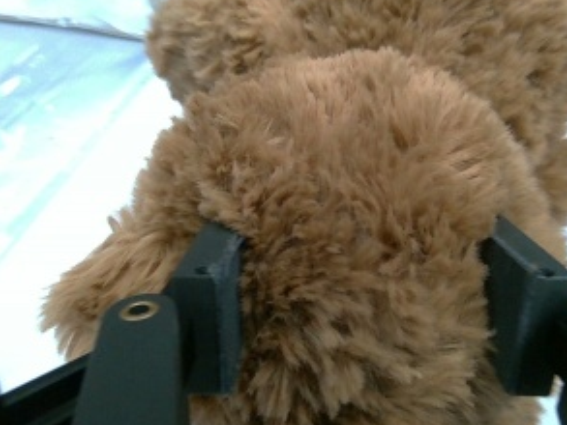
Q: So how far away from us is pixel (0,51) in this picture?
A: 32.9 cm
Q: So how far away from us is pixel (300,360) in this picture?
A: 6.5 cm
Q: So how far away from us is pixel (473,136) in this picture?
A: 7.2 cm
